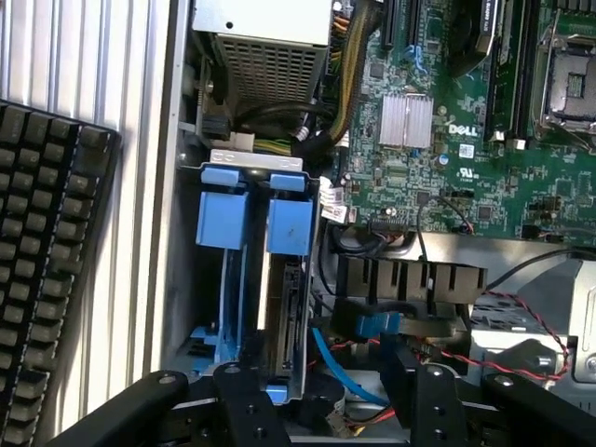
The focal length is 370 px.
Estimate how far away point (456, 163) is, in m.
0.33
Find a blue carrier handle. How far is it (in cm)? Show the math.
Position in the image: (290, 226)
Edges: (287, 254), (291, 201)
Size in the image = √((291 - 287)² + (254 - 201)²) = 53 px
True size ≈ 2.6 cm
Depth = focal length × true size / size in the image = 370 × 2.6 / 53 = 18.2 cm
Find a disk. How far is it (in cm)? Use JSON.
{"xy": [284, 321], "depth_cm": 18.7}
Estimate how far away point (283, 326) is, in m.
0.19
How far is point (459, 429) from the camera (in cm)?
7.5
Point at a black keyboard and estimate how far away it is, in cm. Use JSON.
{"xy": [47, 262], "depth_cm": 29.8}
